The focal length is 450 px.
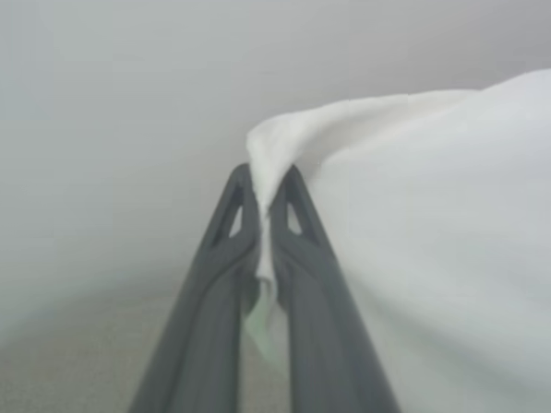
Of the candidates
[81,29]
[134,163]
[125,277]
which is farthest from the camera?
[125,277]

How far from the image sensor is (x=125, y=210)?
0.60 meters

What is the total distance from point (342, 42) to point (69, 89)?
12.09 inches

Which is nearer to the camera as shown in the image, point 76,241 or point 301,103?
point 301,103

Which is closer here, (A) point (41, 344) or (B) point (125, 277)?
(A) point (41, 344)

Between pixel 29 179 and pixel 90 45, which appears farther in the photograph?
pixel 29 179

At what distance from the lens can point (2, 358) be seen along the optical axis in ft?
1.63

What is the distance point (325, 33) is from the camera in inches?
18.56

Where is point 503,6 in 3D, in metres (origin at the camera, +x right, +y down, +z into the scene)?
(0.250, -0.218, 0.463)

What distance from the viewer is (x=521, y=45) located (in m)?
0.49

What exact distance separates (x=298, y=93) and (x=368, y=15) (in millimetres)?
116

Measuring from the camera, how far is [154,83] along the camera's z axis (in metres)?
0.49

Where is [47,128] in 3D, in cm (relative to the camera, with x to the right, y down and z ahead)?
(-26.5, -9.0, 52.2)

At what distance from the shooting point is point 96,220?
1.996ft

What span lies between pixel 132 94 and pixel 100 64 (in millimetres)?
46

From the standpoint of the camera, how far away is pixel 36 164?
55.1cm

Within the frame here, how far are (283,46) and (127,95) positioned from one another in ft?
0.60

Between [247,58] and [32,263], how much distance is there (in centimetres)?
42.3

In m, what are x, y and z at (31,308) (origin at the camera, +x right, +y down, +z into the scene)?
(-0.363, 0.150, 0.702)

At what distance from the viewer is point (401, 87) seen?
51.2 cm

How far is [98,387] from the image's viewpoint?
44.6 cm

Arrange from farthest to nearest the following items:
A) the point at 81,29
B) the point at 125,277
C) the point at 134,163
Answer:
1. the point at 125,277
2. the point at 134,163
3. the point at 81,29

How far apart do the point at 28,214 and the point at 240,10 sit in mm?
383
